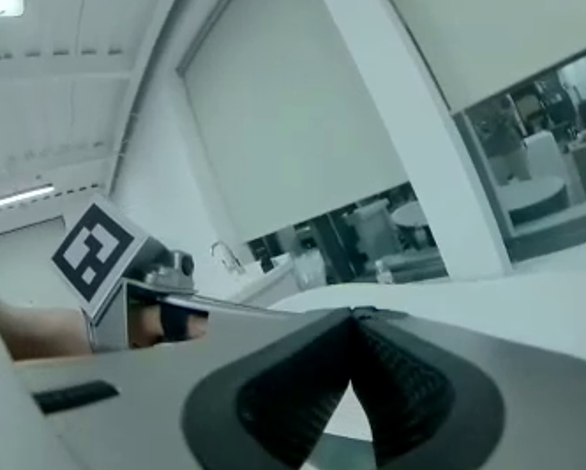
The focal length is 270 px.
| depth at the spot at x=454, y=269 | 88.5 cm. |
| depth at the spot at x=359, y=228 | 160.5 cm. |
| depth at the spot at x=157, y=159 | 249.2 cm. |
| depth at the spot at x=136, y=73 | 200.5 cm. |
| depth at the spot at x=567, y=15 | 37.4 cm. |
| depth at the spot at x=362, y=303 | 115.9 cm. |
